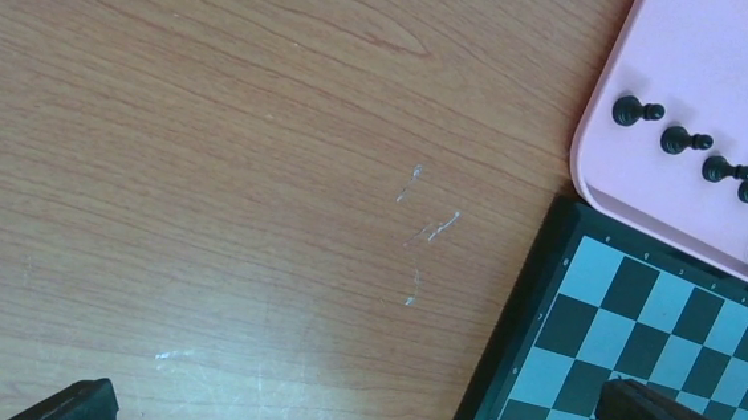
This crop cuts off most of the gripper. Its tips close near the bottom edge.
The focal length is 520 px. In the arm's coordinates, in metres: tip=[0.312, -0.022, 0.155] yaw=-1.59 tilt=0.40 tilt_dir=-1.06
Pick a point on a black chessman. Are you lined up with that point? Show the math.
Black chessman: pixel (627, 109)
Spot straight below the gripper: (244, 233)
Gap right in the picture ≈ 0.197 m
Gap up in the picture ≈ 0.053 m
Picture right, in the arm's axes = (cos(yaw), sin(yaw)) = (cos(-1.59), sin(-1.59)) = (-0.019, -1.000)
Picture up, in the arm's axes = (-sin(yaw), cos(yaw)) = (1.000, -0.019)
Move = gap right × picture right + gap up × picture up = 0.197 × (-0.019, -1.000) + 0.053 × (1.000, -0.019) = (0.049, -0.198) m
New position = tip + move = (0.312, -0.022) + (0.049, -0.198) = (0.361, -0.220) m
Length of the move = √(0.049² + (-0.198)²) = 0.204 m
Lined up (within 0.02 m)? 0.204 ≥ 0.02, so no
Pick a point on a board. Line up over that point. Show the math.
Board: pixel (606, 302)
Spot straight below the gripper: (244, 233)
Gap right in the picture ≈ 0.192 m
Gap up in the picture ≈ -0.051 m
Picture right, in the arm's axes = (cos(yaw), sin(yaw)) = (cos(-1.59), sin(-1.59)) = (-0.019, -1.000)
Picture up, in the arm's axes = (-sin(yaw), cos(yaw)) = (1.000, -0.019)
Move = gap right × picture right + gap up × picture up = 0.192 × (-0.019, -1.000) + (-0.051) × (1.000, -0.019) = (-0.055, -0.191) m
New position = tip + move = (0.312, -0.022) + (-0.055, -0.191) = (0.257, -0.213) m
Length of the move = √((-0.055)² + (-0.191)²) = 0.199 m
Lined up before the move (within 0.02 m)? 0.199 ≥ 0.02, so no
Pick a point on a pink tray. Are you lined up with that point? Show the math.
Pink tray: pixel (698, 49)
Spot straight below the gripper: (244, 233)
Gap right in the picture ≈ 0.246 m
Gap up in the picture ≈ 0.085 m
Picture right, in the arm's axes = (cos(yaw), sin(yaw)) = (cos(-1.59), sin(-1.59)) = (-0.019, -1.000)
Picture up, in the arm's axes = (-sin(yaw), cos(yaw)) = (1.000, -0.019)
Move = gap right × picture right + gap up × picture up = 0.246 × (-0.019, -1.000) + 0.085 × (1.000, -0.019) = (0.080, -0.248) m
New position = tip + move = (0.312, -0.022) + (0.080, -0.248) = (0.392, -0.270) m
Length of the move = √(0.080² + (-0.248)²) = 0.261 m
Lined up (within 0.02 m)? 0.261 ≥ 0.02, so no
